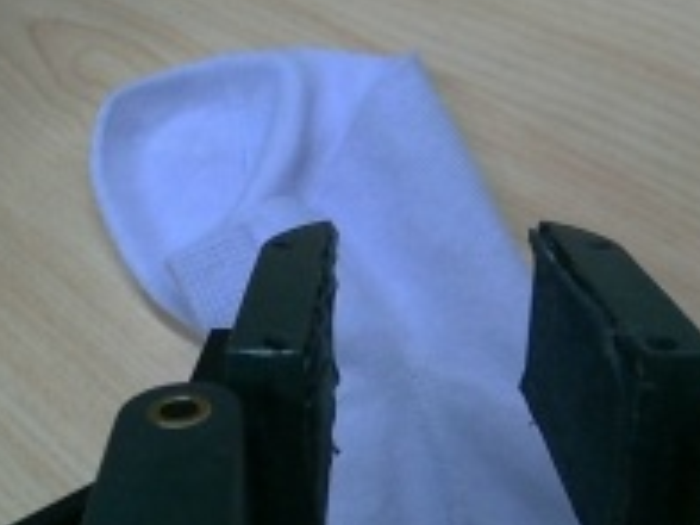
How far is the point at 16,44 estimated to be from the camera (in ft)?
0.681

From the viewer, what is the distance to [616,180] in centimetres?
17.1

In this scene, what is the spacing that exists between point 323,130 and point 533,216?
0.171 feet

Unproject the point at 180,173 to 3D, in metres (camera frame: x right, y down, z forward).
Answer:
(-0.038, -0.020, 0.176)

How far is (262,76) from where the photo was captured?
0.186 m

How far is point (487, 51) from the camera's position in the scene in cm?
19.3

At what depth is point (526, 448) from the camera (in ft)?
0.468

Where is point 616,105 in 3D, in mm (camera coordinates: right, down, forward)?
(63, -37, 181)

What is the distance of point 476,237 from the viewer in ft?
0.543

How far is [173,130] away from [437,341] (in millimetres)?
79

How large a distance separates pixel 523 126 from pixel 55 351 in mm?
114

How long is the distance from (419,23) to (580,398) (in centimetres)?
14.2

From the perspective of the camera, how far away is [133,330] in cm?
16.3

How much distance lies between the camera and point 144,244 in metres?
0.168

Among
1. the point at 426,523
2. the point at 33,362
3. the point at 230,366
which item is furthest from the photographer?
the point at 33,362

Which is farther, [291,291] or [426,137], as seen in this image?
[426,137]

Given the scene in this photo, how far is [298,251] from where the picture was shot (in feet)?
0.302

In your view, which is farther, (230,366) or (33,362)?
(33,362)

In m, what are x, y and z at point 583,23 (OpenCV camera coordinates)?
(0.060, -0.061, 0.195)

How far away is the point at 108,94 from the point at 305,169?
59mm

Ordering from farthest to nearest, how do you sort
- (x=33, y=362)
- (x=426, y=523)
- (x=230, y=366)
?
(x=33, y=362) → (x=426, y=523) → (x=230, y=366)

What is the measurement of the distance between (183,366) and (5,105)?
9.0cm

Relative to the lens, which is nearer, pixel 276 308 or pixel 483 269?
pixel 276 308
